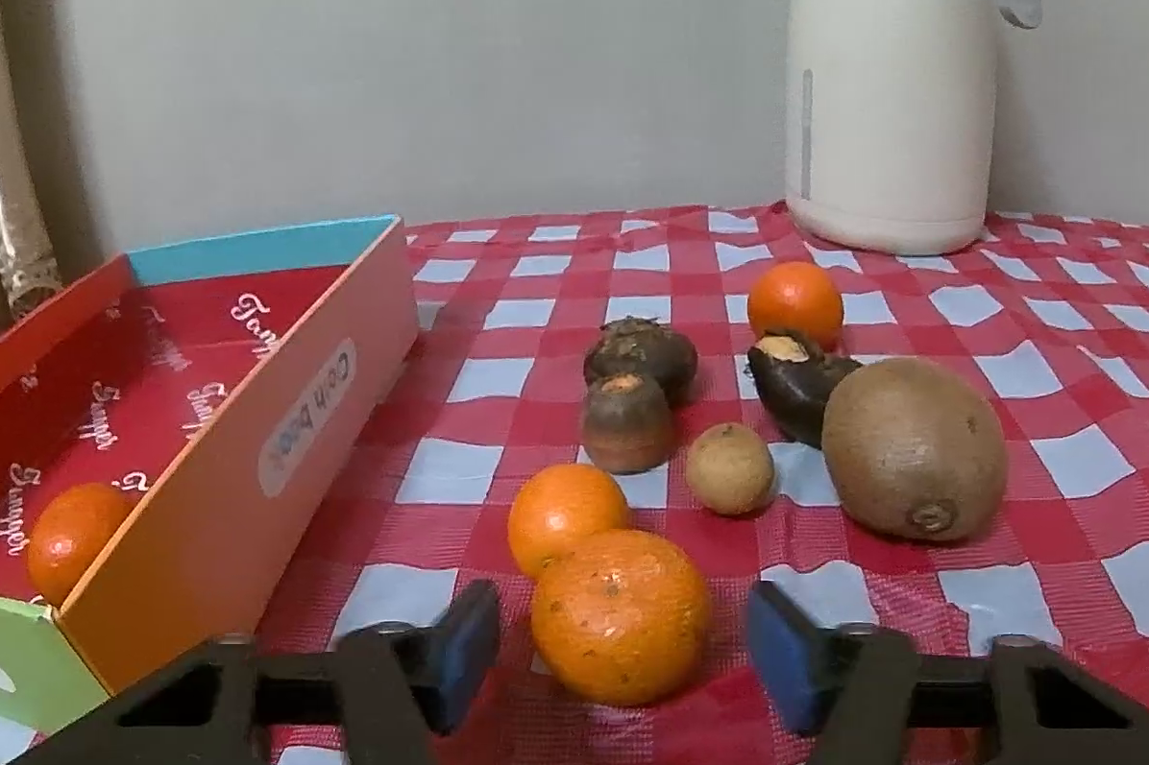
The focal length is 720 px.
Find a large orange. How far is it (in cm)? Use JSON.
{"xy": [621, 616], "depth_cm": 14.1}
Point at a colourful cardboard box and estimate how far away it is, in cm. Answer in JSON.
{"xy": [241, 434], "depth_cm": 17.0}
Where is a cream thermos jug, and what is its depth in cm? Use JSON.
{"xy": [899, 40], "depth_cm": 32.3}
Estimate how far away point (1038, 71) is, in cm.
43.0
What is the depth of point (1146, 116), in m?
0.433
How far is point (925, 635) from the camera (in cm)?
16.3
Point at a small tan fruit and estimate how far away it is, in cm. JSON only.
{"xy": [728, 469], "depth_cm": 20.0}
